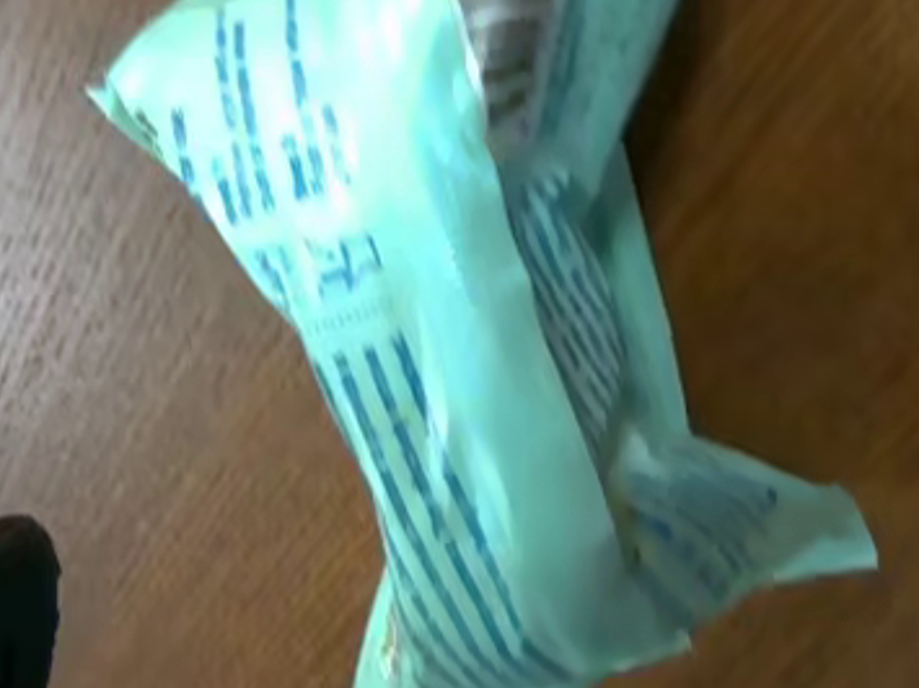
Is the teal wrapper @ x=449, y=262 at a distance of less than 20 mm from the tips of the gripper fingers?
No
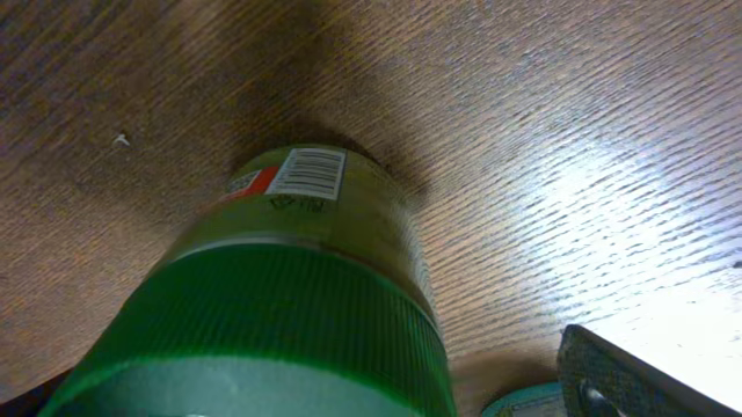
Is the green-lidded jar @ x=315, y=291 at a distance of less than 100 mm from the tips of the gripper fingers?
Yes
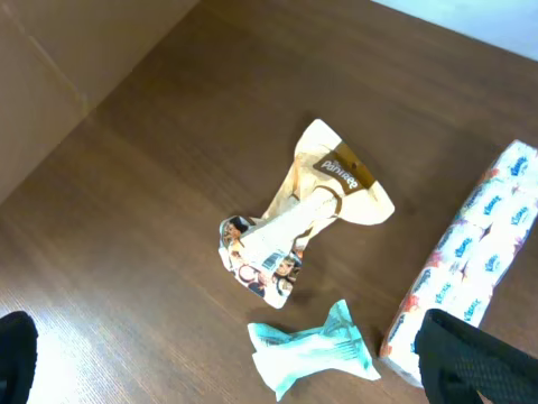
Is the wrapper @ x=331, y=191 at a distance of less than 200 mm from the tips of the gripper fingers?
No
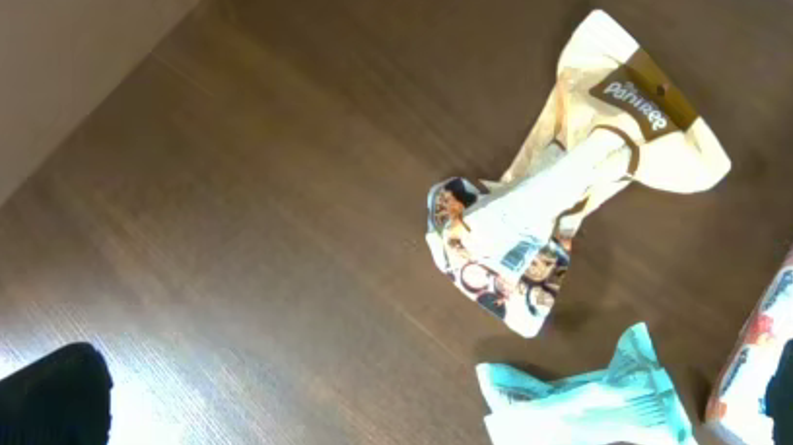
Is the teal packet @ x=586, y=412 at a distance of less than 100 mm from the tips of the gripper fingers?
No
